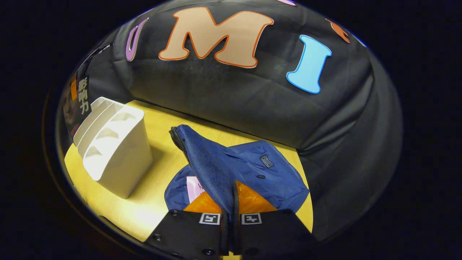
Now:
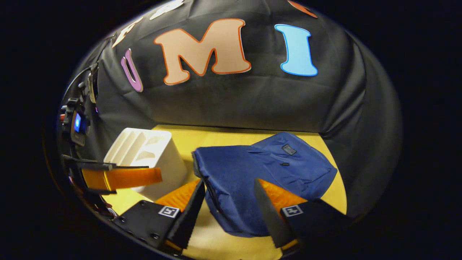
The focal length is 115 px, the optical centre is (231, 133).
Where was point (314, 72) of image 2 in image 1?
[316, 90]
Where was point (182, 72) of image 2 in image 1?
[182, 50]
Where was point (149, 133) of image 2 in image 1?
[121, 107]
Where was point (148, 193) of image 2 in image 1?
[105, 183]
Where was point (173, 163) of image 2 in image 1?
[139, 148]
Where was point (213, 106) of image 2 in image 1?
[199, 94]
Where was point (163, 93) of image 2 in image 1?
[152, 67]
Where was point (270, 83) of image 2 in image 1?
[269, 88]
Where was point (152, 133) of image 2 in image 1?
[124, 108]
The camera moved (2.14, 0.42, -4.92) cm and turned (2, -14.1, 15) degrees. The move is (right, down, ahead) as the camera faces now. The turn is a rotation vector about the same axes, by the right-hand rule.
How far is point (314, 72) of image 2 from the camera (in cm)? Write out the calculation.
In image 1: (316, 90)
Lens distortion: too large to triangulate
Depth by eye ≈ 31.6 cm
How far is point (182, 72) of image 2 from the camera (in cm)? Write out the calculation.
In image 1: (182, 50)
Lens distortion: too large to triangulate
Depth by eye ≈ 38.8 cm
